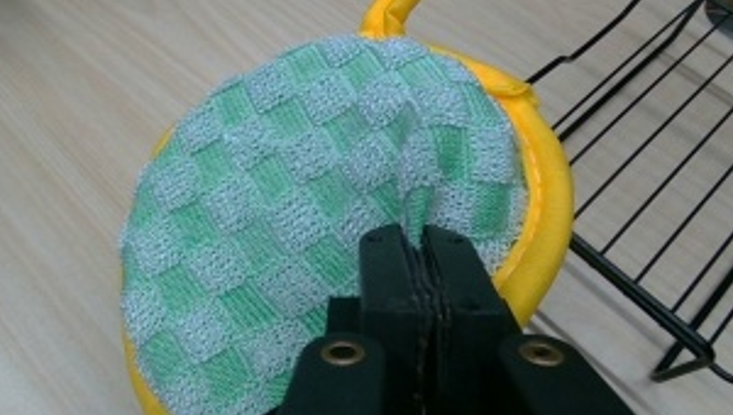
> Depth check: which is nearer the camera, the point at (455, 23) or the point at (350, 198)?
Closer: the point at (350, 198)
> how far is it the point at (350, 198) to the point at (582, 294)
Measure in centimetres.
That's roughly 17 cm.
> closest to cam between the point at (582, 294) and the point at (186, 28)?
That would be the point at (582, 294).
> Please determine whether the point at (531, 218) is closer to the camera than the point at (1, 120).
Yes
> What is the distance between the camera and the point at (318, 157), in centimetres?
14 cm.
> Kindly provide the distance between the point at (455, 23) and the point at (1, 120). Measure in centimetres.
About 26 cm, straight-line.
